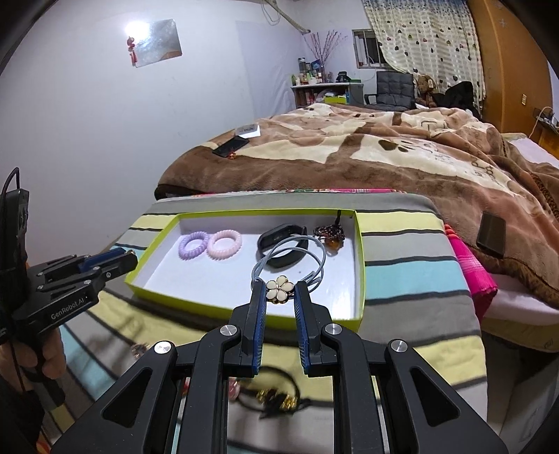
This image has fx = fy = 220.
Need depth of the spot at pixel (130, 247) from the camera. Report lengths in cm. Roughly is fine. 34 centimetres
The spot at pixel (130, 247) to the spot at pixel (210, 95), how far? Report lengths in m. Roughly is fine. 1.62 metres
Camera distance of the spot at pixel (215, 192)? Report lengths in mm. 659 millimetres
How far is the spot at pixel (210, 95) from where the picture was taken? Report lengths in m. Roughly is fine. 1.44 metres
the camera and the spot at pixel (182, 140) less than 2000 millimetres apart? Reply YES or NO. YES
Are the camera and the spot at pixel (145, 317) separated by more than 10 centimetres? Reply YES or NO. YES
